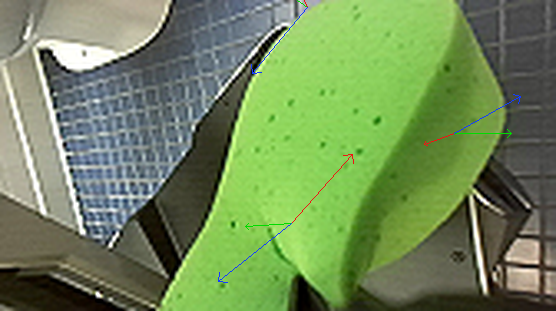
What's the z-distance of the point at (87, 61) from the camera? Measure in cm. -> 85.3 centimetres
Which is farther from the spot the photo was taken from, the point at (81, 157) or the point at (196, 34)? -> The point at (81, 157)
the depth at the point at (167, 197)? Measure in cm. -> 50.8 centimetres
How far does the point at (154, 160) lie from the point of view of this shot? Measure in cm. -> 84.5 centimetres
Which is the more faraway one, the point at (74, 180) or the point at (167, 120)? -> The point at (74, 180)
